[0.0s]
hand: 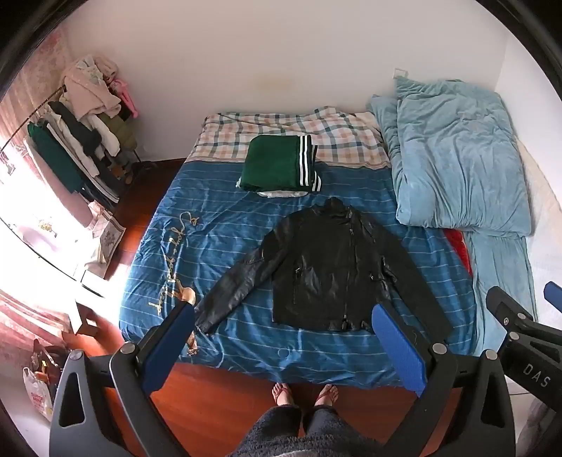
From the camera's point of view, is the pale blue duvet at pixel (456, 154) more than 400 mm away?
yep
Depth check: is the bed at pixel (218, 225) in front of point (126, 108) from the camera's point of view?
yep
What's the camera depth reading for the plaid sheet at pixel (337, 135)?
About 959 mm from the camera.
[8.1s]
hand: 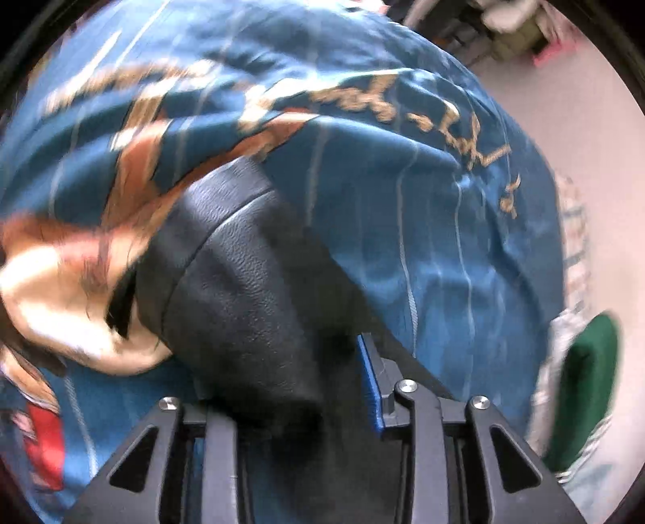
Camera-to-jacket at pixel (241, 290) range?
Estimated at 61 mm.
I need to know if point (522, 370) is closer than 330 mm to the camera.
yep
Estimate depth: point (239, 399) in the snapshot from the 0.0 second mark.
I'd estimate 802 mm.
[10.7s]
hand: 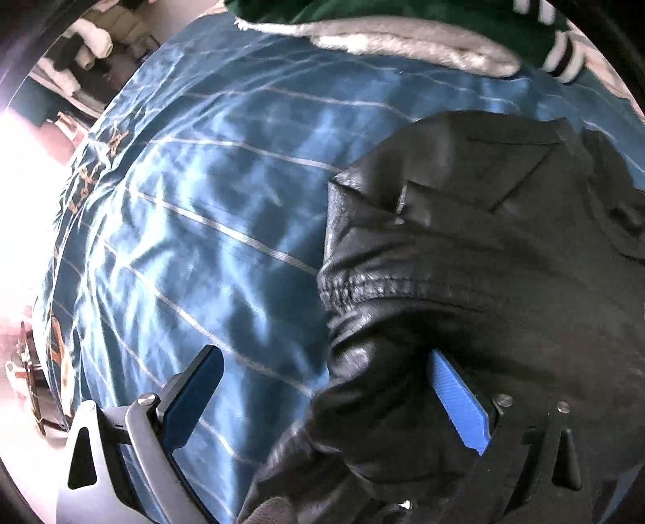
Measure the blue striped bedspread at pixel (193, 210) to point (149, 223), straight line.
Best guess: 65 mm.
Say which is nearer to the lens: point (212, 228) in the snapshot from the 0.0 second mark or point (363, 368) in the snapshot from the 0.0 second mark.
Point (363, 368) in the snapshot from the 0.0 second mark is nearer the lens.
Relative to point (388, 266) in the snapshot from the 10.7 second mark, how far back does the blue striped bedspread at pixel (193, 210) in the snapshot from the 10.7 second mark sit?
85 mm more distance.
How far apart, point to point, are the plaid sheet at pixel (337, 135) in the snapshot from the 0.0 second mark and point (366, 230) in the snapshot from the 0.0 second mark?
approx 543 mm
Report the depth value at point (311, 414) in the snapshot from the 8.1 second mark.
Roughly 75 mm.
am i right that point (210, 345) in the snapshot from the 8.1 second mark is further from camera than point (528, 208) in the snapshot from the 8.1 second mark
nope
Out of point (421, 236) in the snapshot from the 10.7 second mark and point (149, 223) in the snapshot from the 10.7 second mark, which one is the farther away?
The more distant is point (149, 223) in the snapshot from the 10.7 second mark.
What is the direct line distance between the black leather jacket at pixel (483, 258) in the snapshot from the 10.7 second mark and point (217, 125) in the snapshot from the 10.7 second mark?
My estimate is 246 mm.
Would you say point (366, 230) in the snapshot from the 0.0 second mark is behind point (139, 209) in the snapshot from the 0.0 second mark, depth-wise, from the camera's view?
nope
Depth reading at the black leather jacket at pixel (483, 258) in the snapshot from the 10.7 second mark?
Maybe 94 mm.
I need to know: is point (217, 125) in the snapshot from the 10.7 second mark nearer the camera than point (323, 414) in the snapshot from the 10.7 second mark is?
nope
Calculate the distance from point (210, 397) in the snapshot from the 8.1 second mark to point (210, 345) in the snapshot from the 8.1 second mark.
roughly 26 mm
